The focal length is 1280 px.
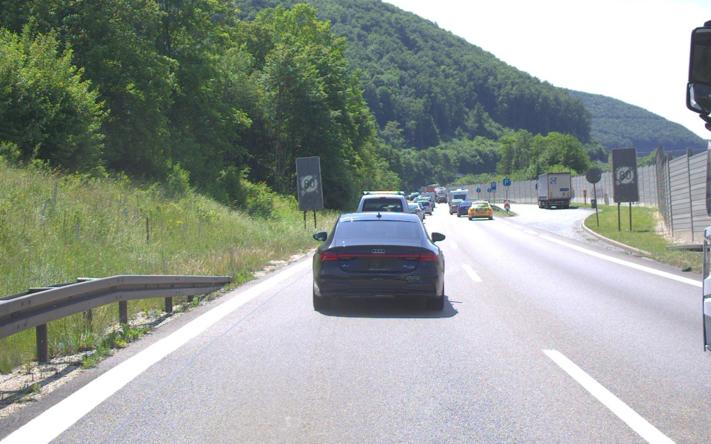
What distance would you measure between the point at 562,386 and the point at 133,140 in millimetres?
41345

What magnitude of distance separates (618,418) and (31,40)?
45.1 meters

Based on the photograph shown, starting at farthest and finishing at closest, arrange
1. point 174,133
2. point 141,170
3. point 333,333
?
1. point 174,133
2. point 141,170
3. point 333,333

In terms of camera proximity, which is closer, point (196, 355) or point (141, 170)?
point (196, 355)

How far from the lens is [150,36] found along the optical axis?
2066 inches

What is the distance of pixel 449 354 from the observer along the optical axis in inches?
514

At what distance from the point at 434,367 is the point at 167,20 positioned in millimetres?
43459

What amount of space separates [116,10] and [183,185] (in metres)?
10.2

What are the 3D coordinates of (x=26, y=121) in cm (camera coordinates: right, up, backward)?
(-1088, 331, -4214)

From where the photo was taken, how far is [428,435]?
27.6 ft

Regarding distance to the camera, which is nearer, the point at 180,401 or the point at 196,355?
the point at 180,401

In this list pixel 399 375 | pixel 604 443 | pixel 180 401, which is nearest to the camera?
pixel 604 443

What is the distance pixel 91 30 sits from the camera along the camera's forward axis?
171 ft

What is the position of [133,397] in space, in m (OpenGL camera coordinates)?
(-1.75, -1.38, -10.07)

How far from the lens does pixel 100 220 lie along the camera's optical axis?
2942 cm

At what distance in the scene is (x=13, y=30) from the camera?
152 ft

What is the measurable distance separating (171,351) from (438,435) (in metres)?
5.35

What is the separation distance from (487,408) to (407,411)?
2.05 ft

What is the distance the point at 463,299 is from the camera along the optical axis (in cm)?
2051

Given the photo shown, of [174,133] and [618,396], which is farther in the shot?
[174,133]

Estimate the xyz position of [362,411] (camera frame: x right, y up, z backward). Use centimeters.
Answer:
(5, -140, -949)

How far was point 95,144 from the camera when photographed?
146ft

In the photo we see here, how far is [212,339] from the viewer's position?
569 inches
